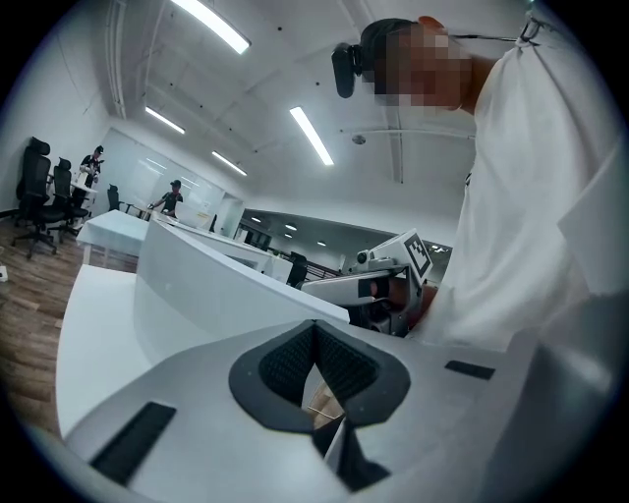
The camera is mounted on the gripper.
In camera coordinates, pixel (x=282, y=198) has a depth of 14.9 ft.
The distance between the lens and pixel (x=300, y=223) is 18.0 ft.
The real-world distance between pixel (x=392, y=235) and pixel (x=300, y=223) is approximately 11.1 ft.
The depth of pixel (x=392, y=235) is 10.1 ft.
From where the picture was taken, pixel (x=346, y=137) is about 8.5 ft away.
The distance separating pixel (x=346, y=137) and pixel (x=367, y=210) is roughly 5.5 ft.
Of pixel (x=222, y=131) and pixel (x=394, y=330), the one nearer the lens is pixel (x=394, y=330).
